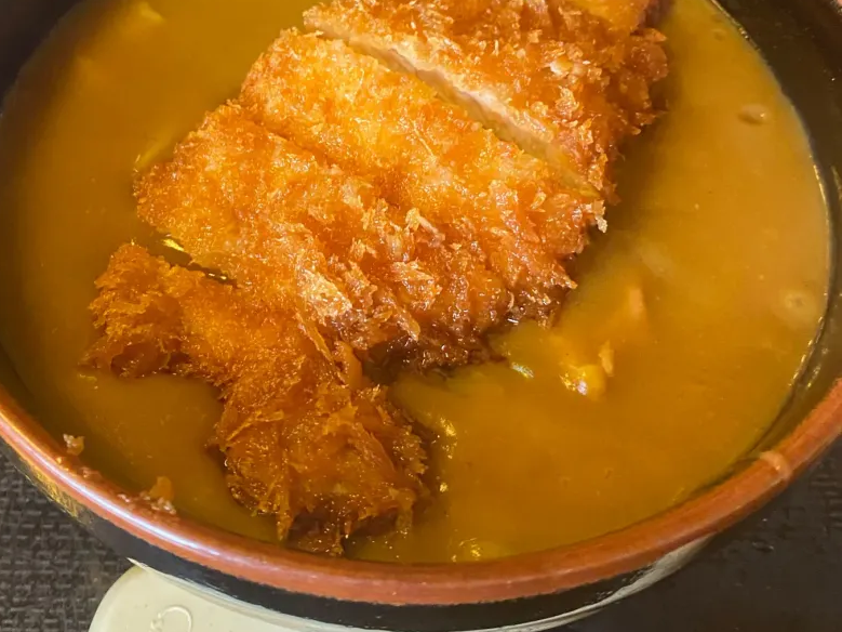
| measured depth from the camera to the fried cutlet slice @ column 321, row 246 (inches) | 12 |
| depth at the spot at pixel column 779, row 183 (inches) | 13 |
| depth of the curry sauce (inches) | 12 |
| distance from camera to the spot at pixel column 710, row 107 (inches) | 14 |
